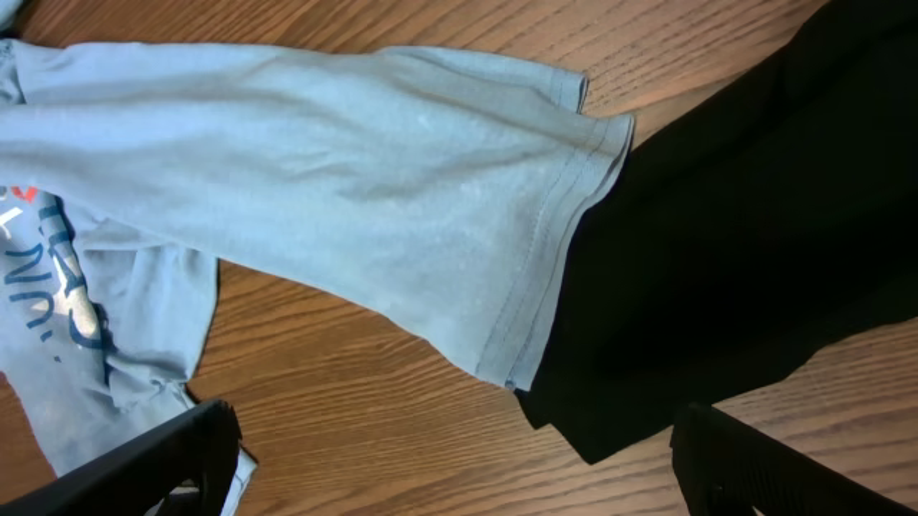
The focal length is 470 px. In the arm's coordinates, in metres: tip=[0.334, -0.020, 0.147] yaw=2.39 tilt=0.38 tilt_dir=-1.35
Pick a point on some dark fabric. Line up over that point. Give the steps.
Dark fabric: at (743, 252)
Going straight down, the gripper lands at: (542, 278)
Error right in the image ≈ 0.081 m
Error up in the image ≈ 0.014 m
Image right, in the arm's axes = (cos(yaw), sin(yaw)) = (cos(2.39), sin(2.39)) = (-0.731, 0.683)
Image up, in the arm's axes = (-sin(yaw), cos(yaw)) = (-0.683, -0.731)
Move = error right × image right + error up × image up = 0.081 × (-0.731, 0.683) + 0.014 × (-0.683, -0.731) = (-0.069, 0.045) m
New position = tip + move = (0.334, -0.020) + (-0.069, 0.045) = (0.265, 0.025) m
Length of the move = √((-0.069)² + 0.045²) = 0.082 m
Lined up to begin with (within 0.02 m)? 0.082 ≥ 0.02, so no
